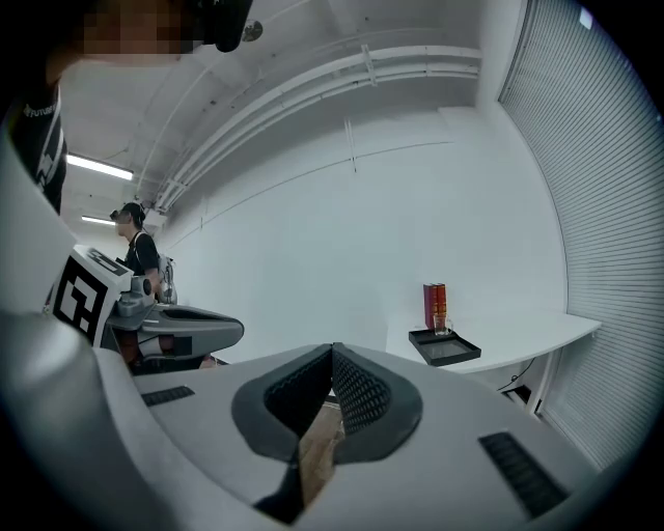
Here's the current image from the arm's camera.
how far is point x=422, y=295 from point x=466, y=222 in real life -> 23.7 in
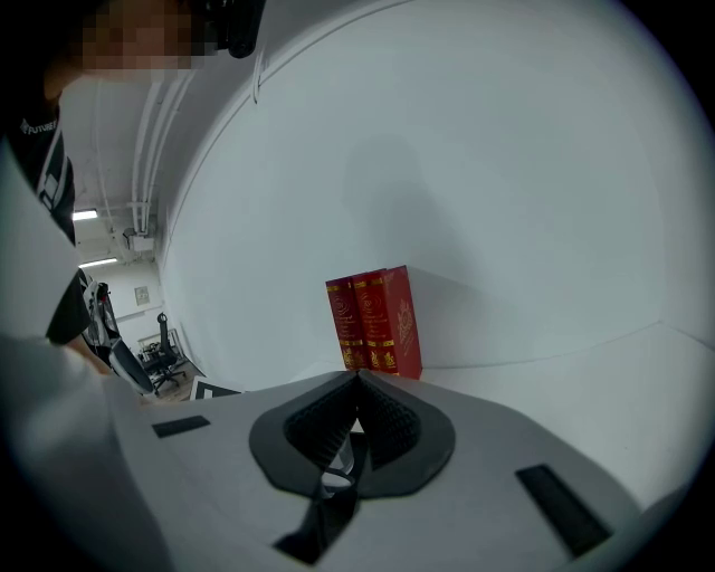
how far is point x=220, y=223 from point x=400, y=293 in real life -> 38.3 in
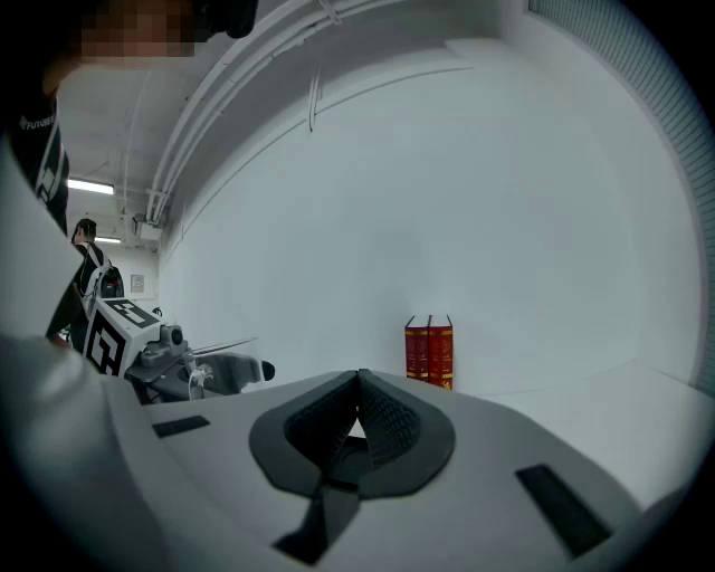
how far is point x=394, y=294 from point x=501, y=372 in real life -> 16.1 in
